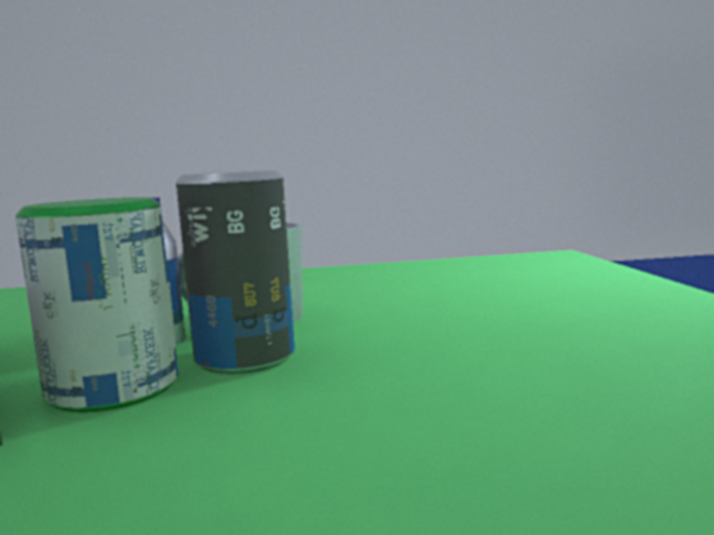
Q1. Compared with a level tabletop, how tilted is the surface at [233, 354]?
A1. 90 degrees

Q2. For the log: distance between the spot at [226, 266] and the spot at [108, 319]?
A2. 2.8 inches

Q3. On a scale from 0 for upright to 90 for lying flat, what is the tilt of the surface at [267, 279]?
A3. 0 degrees

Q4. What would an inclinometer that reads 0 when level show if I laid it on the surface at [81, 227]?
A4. 90 degrees

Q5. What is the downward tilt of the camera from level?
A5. 11 degrees

